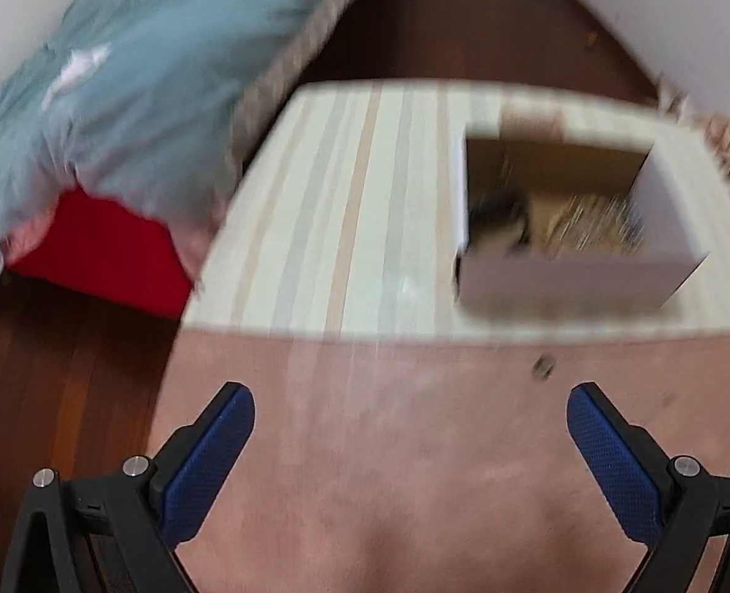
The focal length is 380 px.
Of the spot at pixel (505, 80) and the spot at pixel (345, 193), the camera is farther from the spot at pixel (505, 80).
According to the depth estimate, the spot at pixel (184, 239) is 444 millimetres from the camera.
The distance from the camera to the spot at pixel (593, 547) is 178 millimetres.
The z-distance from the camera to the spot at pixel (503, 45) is 1258 millimetres.
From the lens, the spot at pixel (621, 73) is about 1101 millimetres away.
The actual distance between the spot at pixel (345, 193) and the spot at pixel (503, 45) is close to 1426 millimetres.
